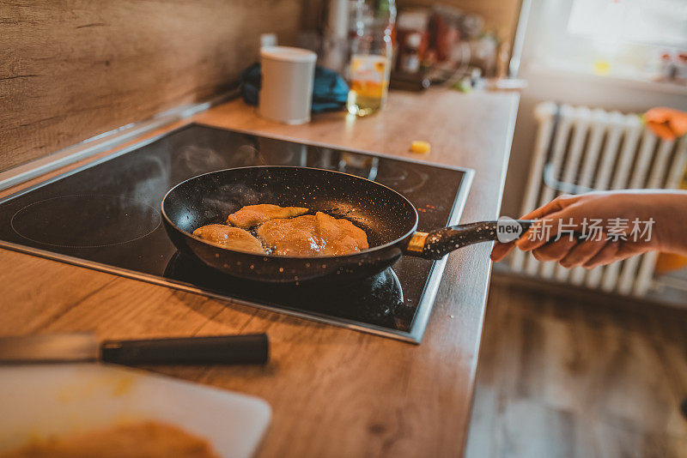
**Question:** Figure out whether the white ceramic mug at <287, 84> or the black handle at <190, 351> is nearer the camera.
(A) the white ceramic mug
(B) the black handle
**Answer:** (B)

**Question:** Is the white ceramic mug at <287, 84>'s width under 170 millimetres?
(A) No
(B) Yes
**Answer:** (B)

**Question:** who is bigger, the black handle at <190, 351> or the jar lid at <288, 54>?
(A) the black handle
(B) the jar lid
**Answer:** (A)

**Question:** How long is the white ceramic mug at <287, 84> physically?
(A) 26 millimetres
(B) 12 millimetres
(C) 55 millimetres
(D) 117 millimetres
**Answer:** (D)

**Question:** Find the true width of the black handle at <190, 351>.
(A) 11 millimetres
(B) 22 millimetres
**Answer:** (B)

**Question:** Estimate the actual length of the chicken breast piece at <313, 236>.
(A) 173 millimetres
(B) 74 millimetres
(C) 113 millimetres
**Answer:** (C)

**Question:** If you stretched a string from the black handle at <190, 351> straight to the jar lid at <288, 54>, how long would it be?
(A) 1510 millimetres
(B) 698 millimetres
**Answer:** (B)

